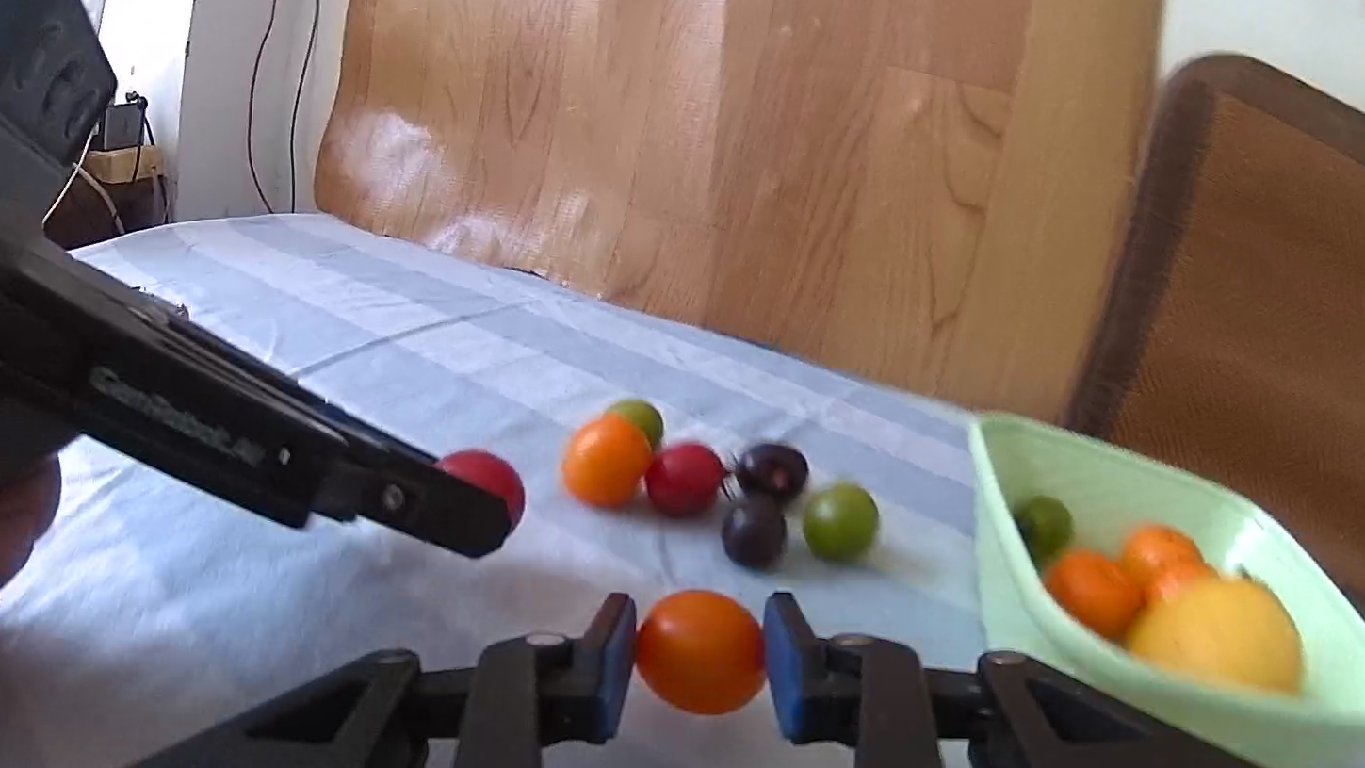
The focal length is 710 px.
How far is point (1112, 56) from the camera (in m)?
0.340
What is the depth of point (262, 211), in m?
0.720
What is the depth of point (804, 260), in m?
0.487
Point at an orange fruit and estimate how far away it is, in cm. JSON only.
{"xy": [701, 650], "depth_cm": 12.8}
